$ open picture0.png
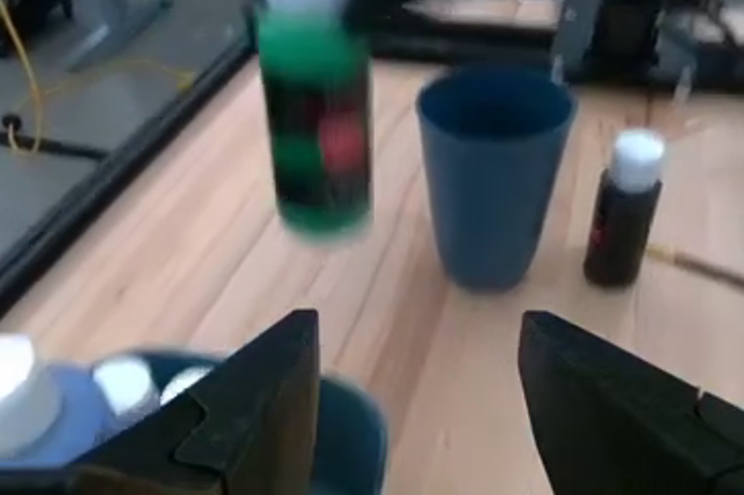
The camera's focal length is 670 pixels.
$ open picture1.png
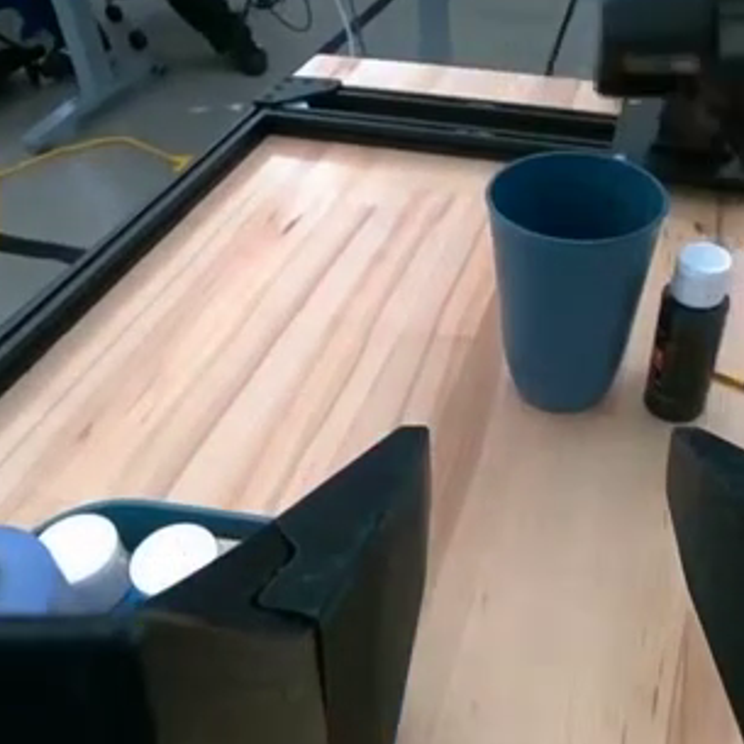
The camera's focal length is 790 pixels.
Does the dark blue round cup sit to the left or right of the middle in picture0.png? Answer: right
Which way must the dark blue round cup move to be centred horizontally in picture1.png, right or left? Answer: left
